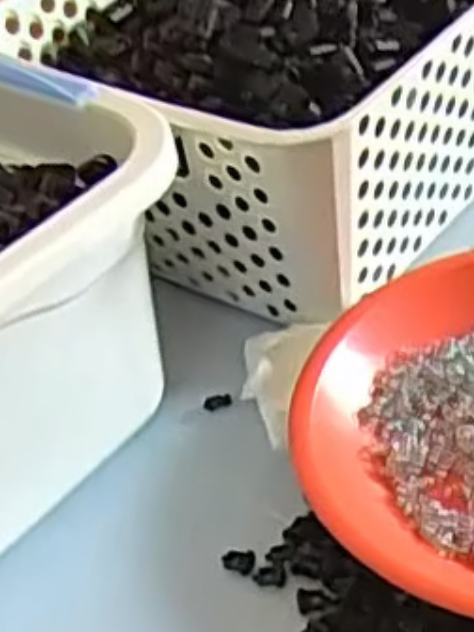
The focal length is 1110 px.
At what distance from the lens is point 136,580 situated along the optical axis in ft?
1.32

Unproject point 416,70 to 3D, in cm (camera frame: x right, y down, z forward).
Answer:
(7.0, -9.5, 43.9)

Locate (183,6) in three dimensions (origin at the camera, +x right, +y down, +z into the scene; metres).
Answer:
(-0.023, -0.139, 0.520)

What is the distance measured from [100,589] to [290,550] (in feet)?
0.23

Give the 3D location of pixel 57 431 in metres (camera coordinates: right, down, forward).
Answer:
(-0.067, 0.044, 0.417)

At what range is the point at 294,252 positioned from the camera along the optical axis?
454 millimetres

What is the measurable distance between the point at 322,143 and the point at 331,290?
7.9cm

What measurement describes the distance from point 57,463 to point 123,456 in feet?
0.11

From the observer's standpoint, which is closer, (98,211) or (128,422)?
(98,211)

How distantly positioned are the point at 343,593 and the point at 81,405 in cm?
12.4

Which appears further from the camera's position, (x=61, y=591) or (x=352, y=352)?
(x=352, y=352)

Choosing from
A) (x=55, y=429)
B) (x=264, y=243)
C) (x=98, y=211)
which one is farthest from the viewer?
(x=264, y=243)

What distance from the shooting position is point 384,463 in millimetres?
421

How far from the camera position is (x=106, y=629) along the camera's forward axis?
386mm

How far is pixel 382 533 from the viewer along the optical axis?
0.38m

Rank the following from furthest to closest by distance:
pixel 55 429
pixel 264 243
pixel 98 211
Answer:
pixel 264 243
pixel 55 429
pixel 98 211

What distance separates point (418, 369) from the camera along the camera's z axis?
45.1 cm

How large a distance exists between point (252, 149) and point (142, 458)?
0.13m

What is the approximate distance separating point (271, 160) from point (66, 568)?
169 mm

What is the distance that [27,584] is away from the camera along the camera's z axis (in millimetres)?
403

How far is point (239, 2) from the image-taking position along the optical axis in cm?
51.8

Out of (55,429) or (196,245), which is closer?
(55,429)

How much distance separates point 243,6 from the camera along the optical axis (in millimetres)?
515
